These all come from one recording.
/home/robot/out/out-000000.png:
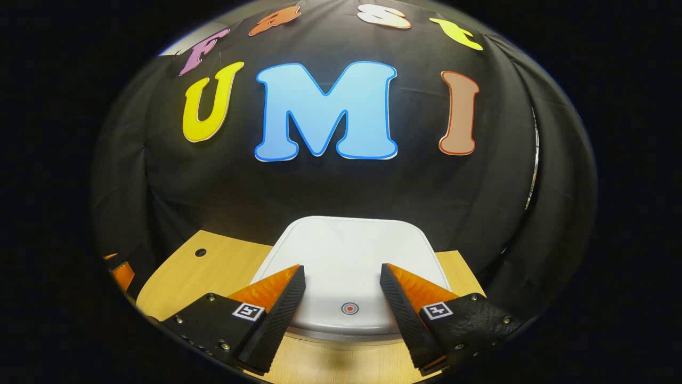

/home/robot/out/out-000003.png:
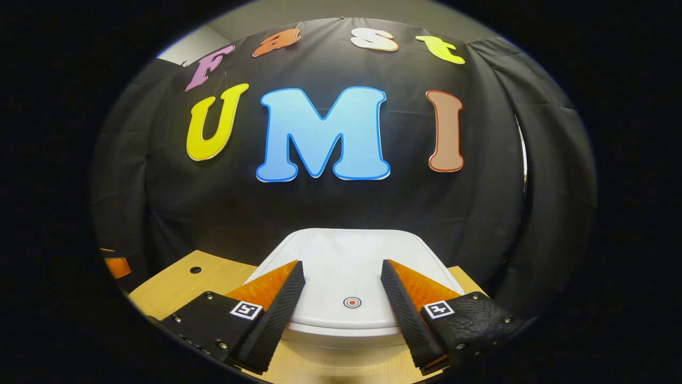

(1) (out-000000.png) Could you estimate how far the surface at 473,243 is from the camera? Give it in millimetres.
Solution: ~502 mm
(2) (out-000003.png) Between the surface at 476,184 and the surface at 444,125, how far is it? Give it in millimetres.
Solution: ~250 mm
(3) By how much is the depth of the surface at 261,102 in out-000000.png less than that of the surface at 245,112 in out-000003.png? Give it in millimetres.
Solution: 59 mm
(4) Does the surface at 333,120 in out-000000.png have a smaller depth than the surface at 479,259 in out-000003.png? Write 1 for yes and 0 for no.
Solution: 1
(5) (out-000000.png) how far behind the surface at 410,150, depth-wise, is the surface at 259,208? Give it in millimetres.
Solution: ~92 mm
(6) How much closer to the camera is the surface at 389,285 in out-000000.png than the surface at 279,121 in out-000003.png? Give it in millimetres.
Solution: 272 mm
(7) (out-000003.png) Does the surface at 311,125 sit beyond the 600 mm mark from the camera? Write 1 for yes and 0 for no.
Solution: 0
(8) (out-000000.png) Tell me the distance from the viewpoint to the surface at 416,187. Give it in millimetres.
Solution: ~447 mm
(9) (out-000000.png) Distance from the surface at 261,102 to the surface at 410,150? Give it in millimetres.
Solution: ~410 mm
